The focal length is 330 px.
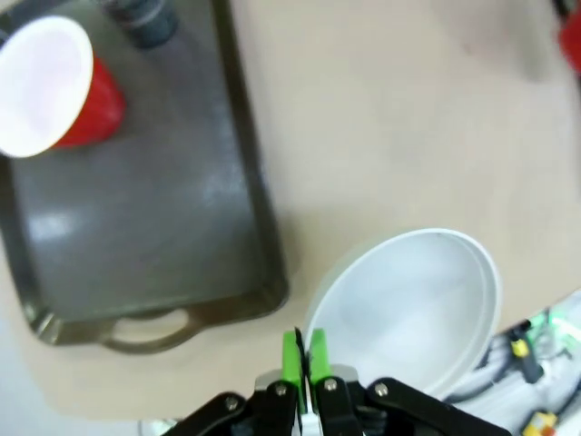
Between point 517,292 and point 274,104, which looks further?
point 517,292

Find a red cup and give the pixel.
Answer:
(50, 86)

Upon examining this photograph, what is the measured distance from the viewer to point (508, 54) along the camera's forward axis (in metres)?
0.316

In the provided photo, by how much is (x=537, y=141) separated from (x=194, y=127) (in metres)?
0.439

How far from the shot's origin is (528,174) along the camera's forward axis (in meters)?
0.357

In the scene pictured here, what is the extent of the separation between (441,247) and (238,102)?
0.205m

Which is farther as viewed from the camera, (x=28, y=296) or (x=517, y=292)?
(x=517, y=292)

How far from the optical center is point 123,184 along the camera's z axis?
0.267 m

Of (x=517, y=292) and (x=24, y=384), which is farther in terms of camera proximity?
(x=517, y=292)

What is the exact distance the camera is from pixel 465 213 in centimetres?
34.6

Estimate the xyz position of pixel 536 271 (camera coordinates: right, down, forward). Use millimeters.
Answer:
(386, 70, 395)

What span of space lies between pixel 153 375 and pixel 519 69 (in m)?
0.588

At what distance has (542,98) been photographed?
1.118ft

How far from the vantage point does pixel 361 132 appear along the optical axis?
31.0 centimetres

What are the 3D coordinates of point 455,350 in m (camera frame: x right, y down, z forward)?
(0.100, 0.073, 0.165)

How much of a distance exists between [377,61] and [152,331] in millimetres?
354

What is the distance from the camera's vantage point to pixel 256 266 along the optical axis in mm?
306

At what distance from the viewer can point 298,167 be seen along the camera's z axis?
0.995ft
